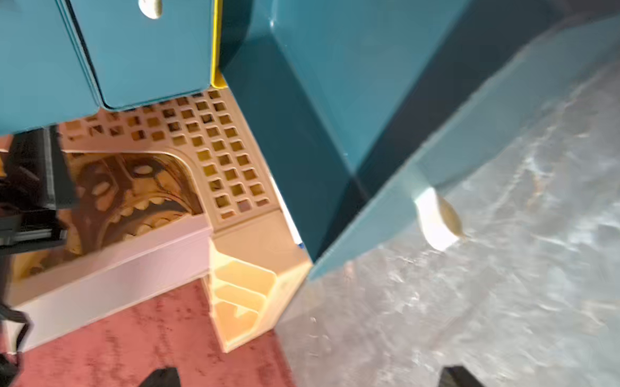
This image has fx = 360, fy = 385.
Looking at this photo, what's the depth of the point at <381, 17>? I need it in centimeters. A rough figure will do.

Approximately 19 centimeters

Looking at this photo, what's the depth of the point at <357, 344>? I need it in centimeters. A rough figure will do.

Approximately 35 centimeters

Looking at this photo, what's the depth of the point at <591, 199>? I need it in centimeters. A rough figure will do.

Approximately 13 centimeters

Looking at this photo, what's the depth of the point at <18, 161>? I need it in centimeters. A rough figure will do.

Approximately 25 centimeters

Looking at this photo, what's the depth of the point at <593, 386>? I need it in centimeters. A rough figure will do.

Approximately 15 centimeters

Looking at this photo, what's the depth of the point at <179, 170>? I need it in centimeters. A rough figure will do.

Approximately 42 centimeters

